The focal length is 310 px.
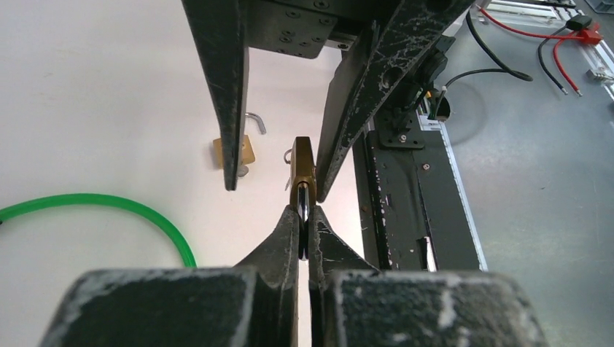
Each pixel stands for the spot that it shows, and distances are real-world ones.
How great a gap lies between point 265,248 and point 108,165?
387mm

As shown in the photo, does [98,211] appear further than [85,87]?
No

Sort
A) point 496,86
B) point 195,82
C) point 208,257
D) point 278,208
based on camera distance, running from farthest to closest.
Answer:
1. point 496,86
2. point 195,82
3. point 278,208
4. point 208,257

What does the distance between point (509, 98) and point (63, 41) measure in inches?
29.46

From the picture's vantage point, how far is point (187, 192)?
391 millimetres

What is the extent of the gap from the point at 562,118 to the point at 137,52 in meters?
0.730

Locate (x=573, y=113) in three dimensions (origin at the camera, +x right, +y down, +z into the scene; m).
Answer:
(0.482, -0.109, 0.559)

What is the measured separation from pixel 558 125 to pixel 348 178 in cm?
40.5

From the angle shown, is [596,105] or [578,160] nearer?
[578,160]

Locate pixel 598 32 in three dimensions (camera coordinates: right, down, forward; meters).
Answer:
(0.628, -0.304, 0.669)

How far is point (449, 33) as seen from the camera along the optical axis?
0.379 meters

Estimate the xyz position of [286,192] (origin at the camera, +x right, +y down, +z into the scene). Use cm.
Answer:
(-2.7, 2.4, 41.1)

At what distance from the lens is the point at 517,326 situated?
0.100 ft

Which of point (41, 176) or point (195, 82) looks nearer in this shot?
point (41, 176)

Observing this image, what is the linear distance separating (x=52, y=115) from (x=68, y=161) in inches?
3.25

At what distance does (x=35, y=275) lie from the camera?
0.324m

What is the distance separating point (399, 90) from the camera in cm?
45.4

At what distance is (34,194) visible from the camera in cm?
36.5

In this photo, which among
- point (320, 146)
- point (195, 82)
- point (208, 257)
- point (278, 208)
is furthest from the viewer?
point (195, 82)

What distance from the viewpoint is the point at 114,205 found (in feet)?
1.196

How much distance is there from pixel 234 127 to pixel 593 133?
0.667 metres

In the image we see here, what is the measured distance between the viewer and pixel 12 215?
0.343 m

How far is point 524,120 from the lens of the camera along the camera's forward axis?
0.533 metres
